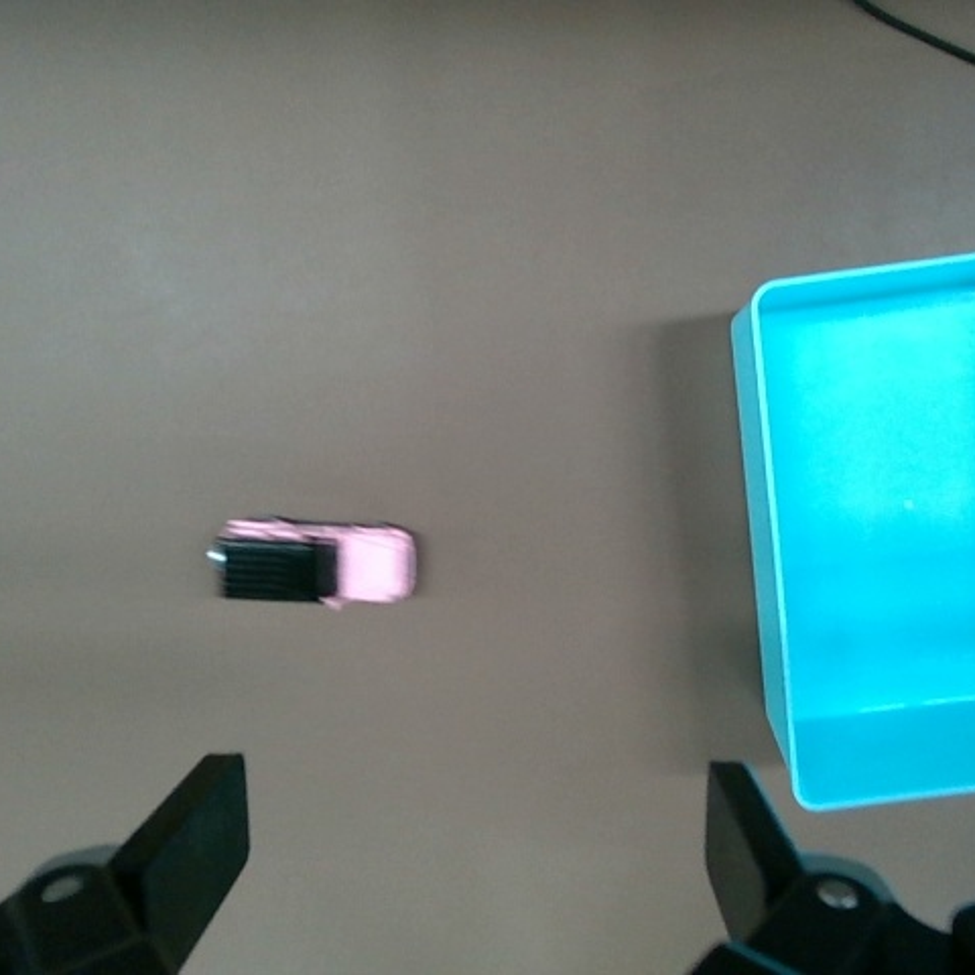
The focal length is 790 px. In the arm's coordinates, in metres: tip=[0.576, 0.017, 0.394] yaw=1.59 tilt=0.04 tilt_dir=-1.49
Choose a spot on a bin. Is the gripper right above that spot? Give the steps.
Bin: at (760, 527)
Spot straight below the gripper: (538, 507)
Error right in the picture ≈ 0.146 m
Error up in the picture ≈ -0.008 m
Picture right, in the arm's axes = (cos(yaw), sin(yaw)) = (cos(1.59), sin(1.59)) = (-0.019, 1.000)
Picture up, in the arm's axes = (-sin(yaw), cos(yaw)) = (-1.000, -0.019)
Move = error right × picture right + error up × picture up = 0.146 × (-0.019, 1.000) + (-0.008) × (-1.000, -0.019) = (0.005, 0.146) m
New position = tip + move = (0.576, 0.017) + (0.005, 0.146) = (0.581, 0.163) m
Distance to move = √(0.005² + 0.146²) = 0.146 m
Lined up (within 0.02 m)? 0.146 ≥ 0.02, so no
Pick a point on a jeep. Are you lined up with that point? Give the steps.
Jeep: at (319, 565)
Spot straight below the gripper: (538, 507)
Error right in the picture ≈ -0.155 m
Error up in the picture ≈ -0.037 m
Picture right, in the arm's axes = (cos(yaw), sin(yaw)) = (cos(1.59), sin(1.59)) = (-0.019, 1.000)
Picture up, in the arm's axes = (-sin(yaw), cos(yaw)) = (-1.000, -0.019)
Move = error right × picture right + error up × picture up = -0.155 × (-0.019, 1.000) + (-0.037) × (-1.000, -0.019) = (0.040, -0.154) m
New position = tip + move = (0.576, 0.017) + (0.040, -0.154) = (0.616, -0.137) m
Distance to move = √(0.040² + (-0.154)²) = 0.159 m
Lined up (within 0.02 m)? 0.159 ≥ 0.02, so no
